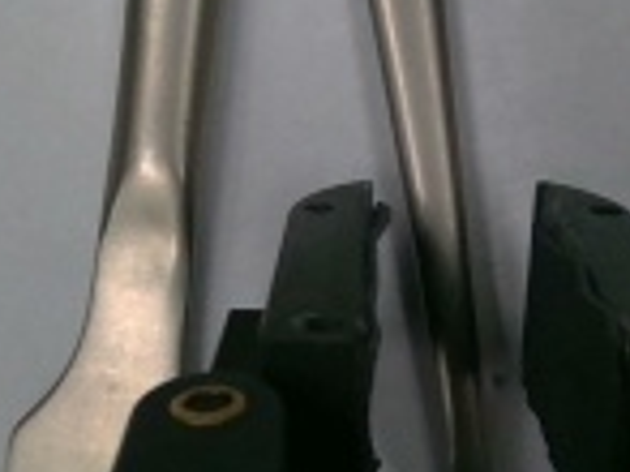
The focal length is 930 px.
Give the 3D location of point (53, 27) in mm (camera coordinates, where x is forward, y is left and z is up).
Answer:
(111, 31, 25)

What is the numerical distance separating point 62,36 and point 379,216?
0.043 m

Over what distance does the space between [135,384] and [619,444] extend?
0.058 meters

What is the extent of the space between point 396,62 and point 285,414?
0.178 feet

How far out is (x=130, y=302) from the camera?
11.0cm

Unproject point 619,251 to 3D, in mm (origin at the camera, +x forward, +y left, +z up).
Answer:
(81, -27, -1)

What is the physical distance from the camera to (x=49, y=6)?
11.1 cm

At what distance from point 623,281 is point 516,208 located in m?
0.035

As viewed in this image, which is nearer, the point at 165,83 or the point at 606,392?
the point at 606,392

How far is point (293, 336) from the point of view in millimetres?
73

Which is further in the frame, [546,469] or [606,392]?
[546,469]

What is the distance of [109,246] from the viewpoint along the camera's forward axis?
0.360ft

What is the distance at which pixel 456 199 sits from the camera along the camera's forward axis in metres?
0.106

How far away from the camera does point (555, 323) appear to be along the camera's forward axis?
8.3 cm

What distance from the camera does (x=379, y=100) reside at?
0.363 feet

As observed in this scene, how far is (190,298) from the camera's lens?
0.107m

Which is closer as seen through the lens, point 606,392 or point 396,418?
point 606,392

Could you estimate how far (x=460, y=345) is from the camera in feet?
0.317

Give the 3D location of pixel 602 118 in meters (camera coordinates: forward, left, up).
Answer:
(0.110, -0.035, 0.014)

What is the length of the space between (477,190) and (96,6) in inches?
1.98

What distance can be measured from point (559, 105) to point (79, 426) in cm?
6.8
